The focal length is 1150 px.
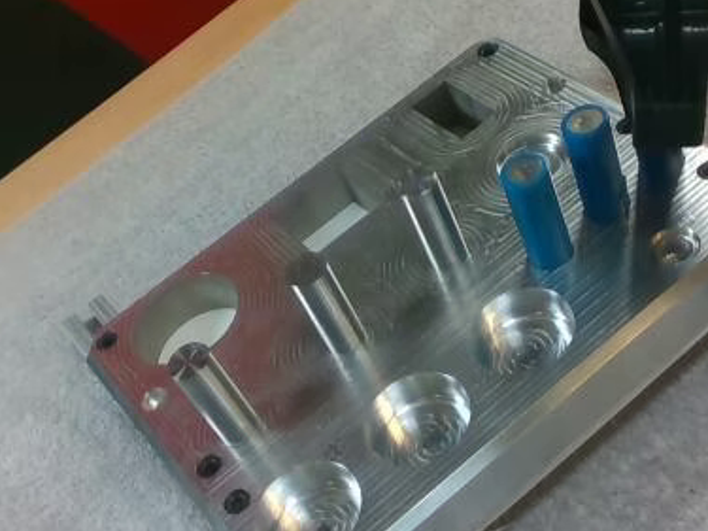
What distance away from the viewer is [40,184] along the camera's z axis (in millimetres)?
673

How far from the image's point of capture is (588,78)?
57.5 centimetres

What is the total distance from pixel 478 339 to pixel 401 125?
0.425 feet

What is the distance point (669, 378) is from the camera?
0.44 meters

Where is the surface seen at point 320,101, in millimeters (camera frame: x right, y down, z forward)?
(-18, -90, 637)

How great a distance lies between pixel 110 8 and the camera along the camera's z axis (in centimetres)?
101.7

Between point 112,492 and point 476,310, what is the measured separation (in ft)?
0.61

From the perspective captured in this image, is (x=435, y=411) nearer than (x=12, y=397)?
Yes

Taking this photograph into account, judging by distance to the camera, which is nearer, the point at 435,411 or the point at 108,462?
the point at 435,411

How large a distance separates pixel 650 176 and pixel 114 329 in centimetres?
22.7

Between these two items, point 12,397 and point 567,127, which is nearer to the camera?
point 567,127

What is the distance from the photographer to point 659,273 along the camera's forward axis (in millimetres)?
412

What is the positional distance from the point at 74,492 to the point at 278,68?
0.28 metres

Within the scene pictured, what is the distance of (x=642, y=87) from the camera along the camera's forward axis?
1.107 ft

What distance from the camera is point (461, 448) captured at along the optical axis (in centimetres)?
39.3

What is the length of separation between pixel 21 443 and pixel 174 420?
5.17 inches

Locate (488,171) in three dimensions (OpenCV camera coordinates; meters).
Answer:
(0.056, -0.039, 0.476)

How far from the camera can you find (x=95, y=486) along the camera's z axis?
507 mm

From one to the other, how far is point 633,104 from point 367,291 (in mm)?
148

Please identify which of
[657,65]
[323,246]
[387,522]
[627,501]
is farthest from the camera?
[323,246]

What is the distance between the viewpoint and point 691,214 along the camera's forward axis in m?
0.42

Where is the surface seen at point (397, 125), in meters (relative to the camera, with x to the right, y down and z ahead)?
(0.019, -0.062, 0.512)

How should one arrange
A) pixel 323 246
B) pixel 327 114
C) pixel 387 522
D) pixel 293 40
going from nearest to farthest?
pixel 387 522
pixel 323 246
pixel 327 114
pixel 293 40
